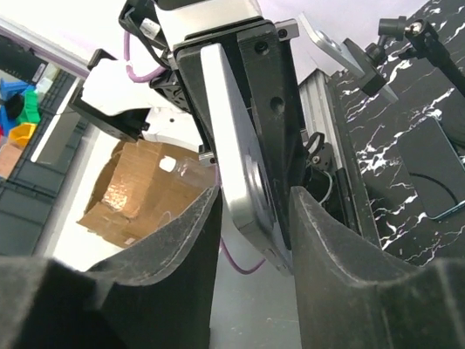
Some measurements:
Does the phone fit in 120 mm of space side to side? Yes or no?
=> Yes
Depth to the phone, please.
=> 490 mm
